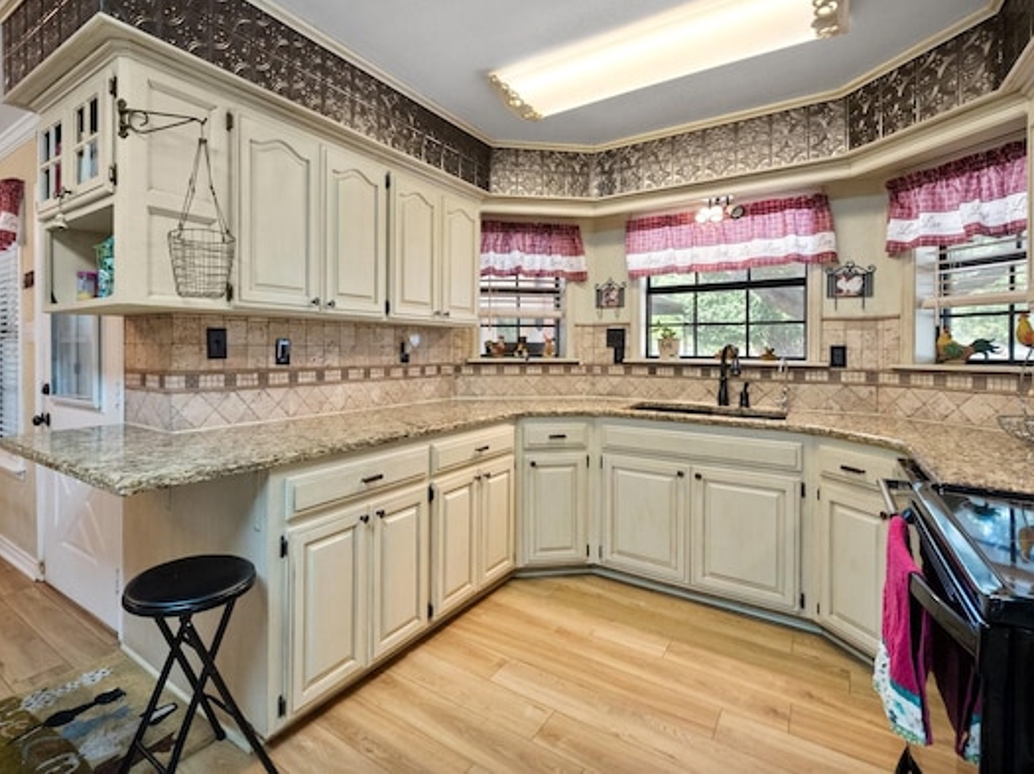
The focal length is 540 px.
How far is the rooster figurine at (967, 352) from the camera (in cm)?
248.4
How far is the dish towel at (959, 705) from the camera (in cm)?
109.7
